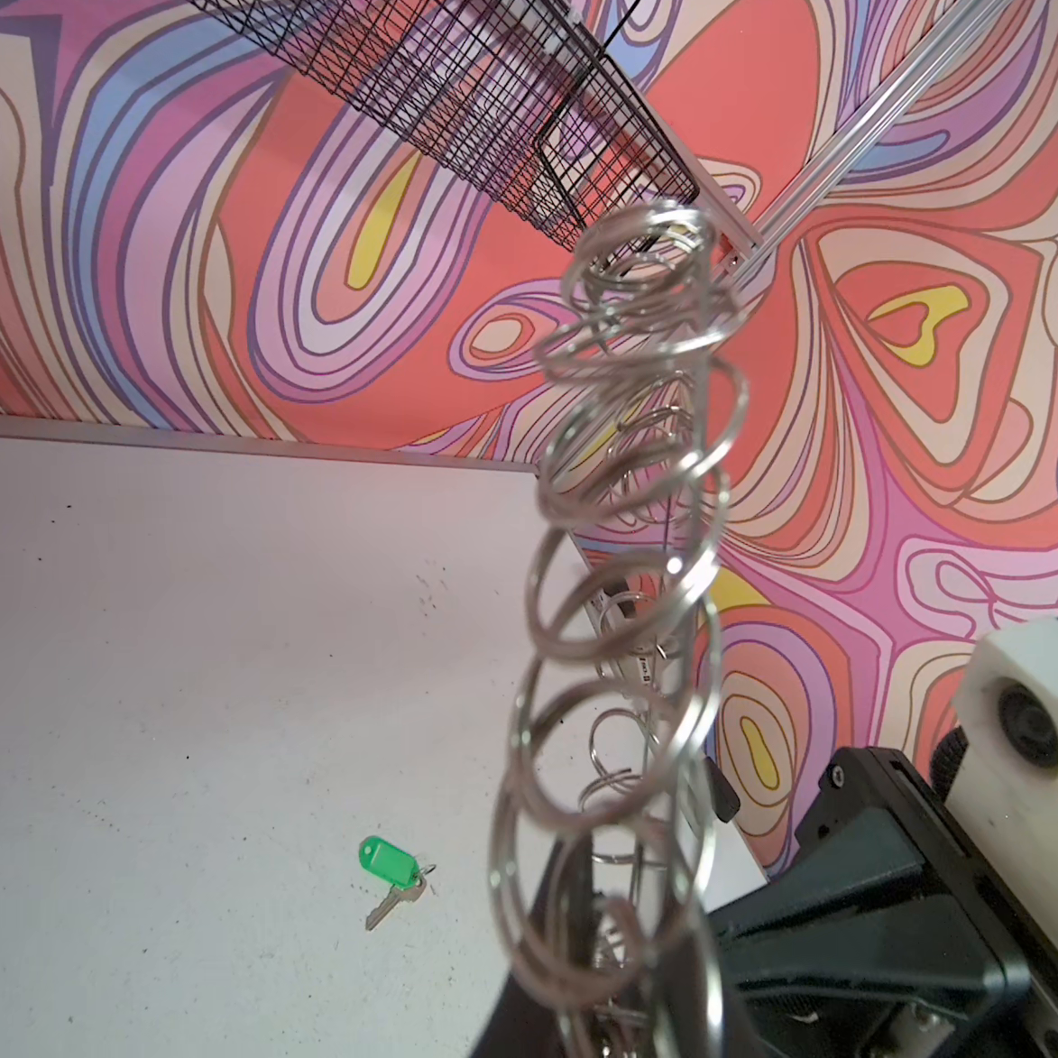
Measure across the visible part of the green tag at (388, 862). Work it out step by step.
True size ~ 5.0 cm
Opposite edges: (360, 847), (418, 878)
Size in the image = sqrt((418 - 360)**2 + (878 - 847)**2) = 66 px
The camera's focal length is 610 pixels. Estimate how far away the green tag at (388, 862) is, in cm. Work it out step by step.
Distance = focal length * true size / size in the image = 610 * 5.0 / 66 = 46.2 cm
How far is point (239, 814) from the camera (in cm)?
41.0
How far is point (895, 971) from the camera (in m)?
0.148
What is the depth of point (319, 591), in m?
0.559
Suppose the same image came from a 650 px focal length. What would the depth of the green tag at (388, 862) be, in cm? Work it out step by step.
Distance = focal length * true size / size in the image = 650 * 5.0 / 66 = 49.2 cm
